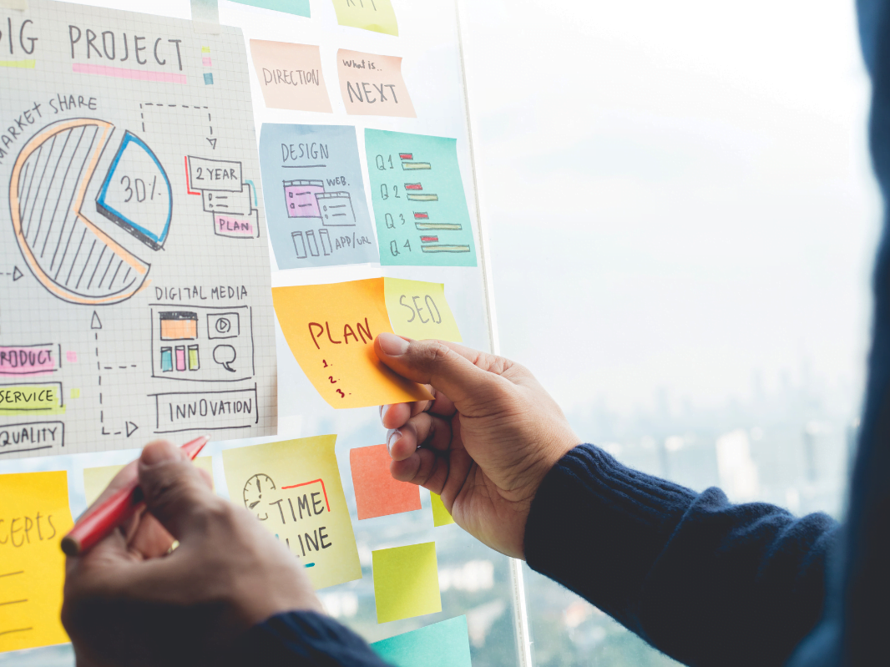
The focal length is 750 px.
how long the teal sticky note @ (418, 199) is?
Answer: around 7.8 centimeters
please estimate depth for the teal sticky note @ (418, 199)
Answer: around 41.7 centimeters
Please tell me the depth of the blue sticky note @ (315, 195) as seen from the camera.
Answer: around 38.1 centimeters
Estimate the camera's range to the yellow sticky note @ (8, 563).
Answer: around 30.8 centimeters
